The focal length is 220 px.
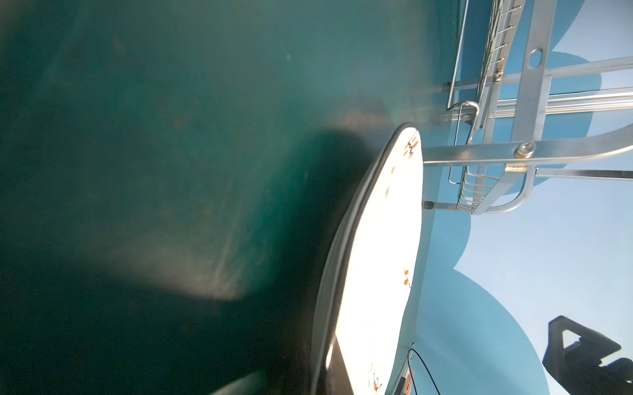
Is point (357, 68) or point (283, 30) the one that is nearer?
point (283, 30)

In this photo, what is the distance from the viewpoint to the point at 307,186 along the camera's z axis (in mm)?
84

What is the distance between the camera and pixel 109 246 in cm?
3.8

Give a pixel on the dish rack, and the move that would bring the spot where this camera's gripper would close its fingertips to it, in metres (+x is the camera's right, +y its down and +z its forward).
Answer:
[527,150], offset (0.162, -0.096, 0.072)

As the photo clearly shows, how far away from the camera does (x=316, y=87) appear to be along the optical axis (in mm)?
77

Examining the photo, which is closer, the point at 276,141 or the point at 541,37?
the point at 276,141

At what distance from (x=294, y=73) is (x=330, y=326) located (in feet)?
0.235

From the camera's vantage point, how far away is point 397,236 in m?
0.189

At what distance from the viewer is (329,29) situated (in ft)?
0.255

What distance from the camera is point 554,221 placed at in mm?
575

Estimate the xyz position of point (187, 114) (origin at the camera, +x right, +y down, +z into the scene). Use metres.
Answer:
(-0.025, -0.019, 0.044)

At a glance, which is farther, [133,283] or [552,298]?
[552,298]

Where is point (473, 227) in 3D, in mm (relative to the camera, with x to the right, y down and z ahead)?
(476, 34, 657)

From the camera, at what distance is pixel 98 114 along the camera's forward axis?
3.4 centimetres

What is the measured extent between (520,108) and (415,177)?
121mm

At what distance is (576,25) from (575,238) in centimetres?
44.0

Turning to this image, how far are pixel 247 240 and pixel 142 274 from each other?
0.082ft

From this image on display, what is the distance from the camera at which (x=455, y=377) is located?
64.3 cm

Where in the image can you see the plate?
(376,256)
